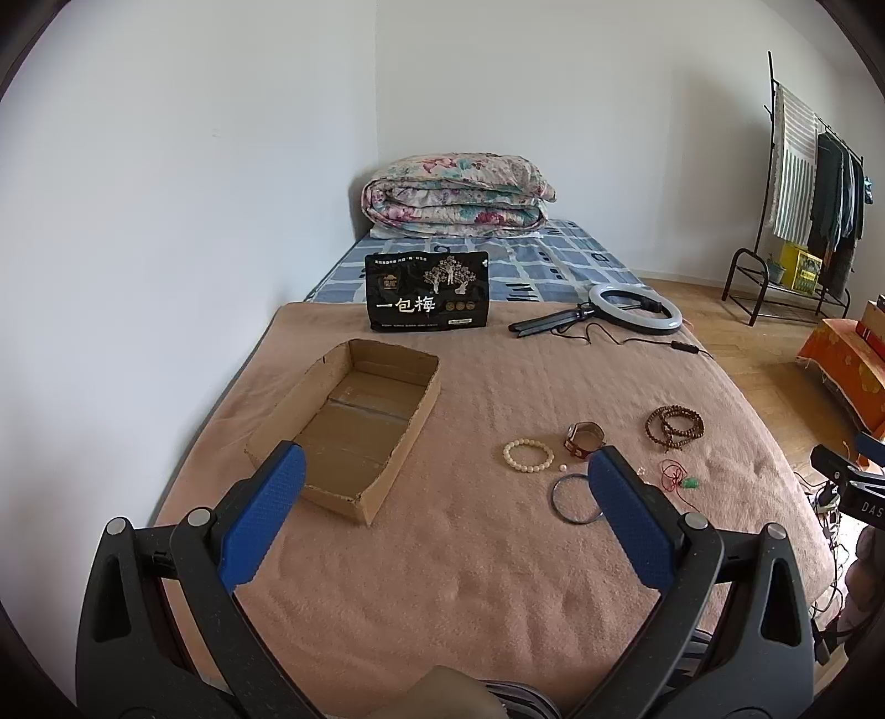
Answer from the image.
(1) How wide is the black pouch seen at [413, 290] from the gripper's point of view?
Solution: 14.8 centimetres
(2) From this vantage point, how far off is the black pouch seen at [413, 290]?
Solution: 63.2 centimetres
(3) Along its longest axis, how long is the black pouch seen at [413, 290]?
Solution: 23.2 centimetres
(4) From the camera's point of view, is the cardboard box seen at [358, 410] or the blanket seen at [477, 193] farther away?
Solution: The blanket
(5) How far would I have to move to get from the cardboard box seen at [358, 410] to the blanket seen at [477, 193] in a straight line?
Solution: 100.1 centimetres
